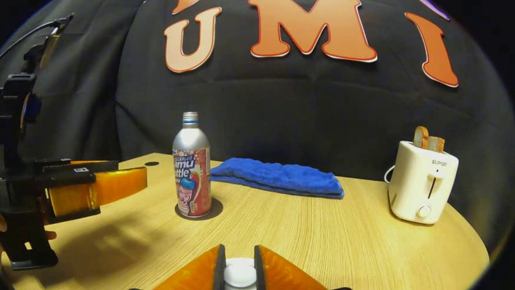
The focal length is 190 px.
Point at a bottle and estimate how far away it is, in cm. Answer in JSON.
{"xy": [192, 169], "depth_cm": 29.7}
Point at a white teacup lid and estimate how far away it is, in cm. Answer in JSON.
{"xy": [240, 275], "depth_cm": 11.0}
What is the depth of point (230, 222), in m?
0.318
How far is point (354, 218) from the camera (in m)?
0.307
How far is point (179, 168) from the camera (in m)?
0.297
